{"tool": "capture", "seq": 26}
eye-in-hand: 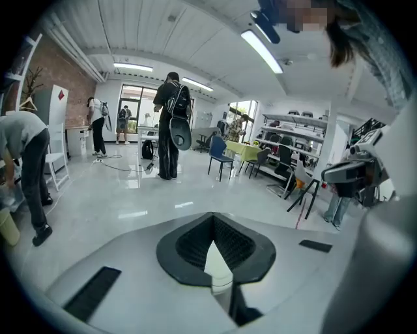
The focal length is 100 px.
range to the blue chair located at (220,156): 2.02 metres
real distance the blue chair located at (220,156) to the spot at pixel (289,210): 1.58 metres
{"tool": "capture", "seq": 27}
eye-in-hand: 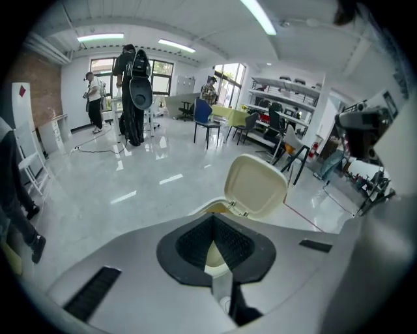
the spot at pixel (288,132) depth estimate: 1.22 metres
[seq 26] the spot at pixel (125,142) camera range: 3.21 metres
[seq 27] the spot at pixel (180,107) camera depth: 3.60 metres
